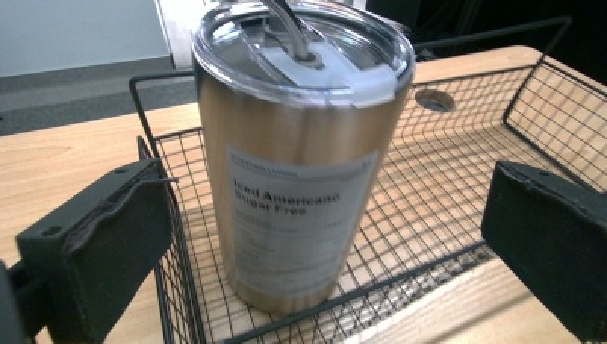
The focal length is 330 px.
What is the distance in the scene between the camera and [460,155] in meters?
0.33

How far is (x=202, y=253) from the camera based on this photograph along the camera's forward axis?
24.2 cm

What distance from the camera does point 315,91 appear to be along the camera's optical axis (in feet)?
0.33

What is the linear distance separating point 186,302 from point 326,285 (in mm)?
90

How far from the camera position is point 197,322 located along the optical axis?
20.5cm

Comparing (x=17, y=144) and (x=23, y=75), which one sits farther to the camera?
(x=23, y=75)

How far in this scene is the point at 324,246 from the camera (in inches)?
6.30

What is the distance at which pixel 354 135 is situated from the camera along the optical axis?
0.371 feet

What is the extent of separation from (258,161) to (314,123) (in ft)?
0.09

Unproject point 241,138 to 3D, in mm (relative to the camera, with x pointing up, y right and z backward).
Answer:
(12, -22, -116)

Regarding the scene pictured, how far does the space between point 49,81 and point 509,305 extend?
1.75m

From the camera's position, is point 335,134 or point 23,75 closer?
point 335,134

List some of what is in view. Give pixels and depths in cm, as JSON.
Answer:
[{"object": "basket", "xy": [439, 214], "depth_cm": 27.5}]

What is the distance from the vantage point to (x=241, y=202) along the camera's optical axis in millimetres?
140

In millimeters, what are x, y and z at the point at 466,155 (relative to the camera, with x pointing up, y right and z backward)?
(17, 166, -331)

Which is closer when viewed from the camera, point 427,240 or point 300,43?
point 300,43

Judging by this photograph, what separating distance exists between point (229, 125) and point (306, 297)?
12.6 cm

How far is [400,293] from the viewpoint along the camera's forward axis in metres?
0.23
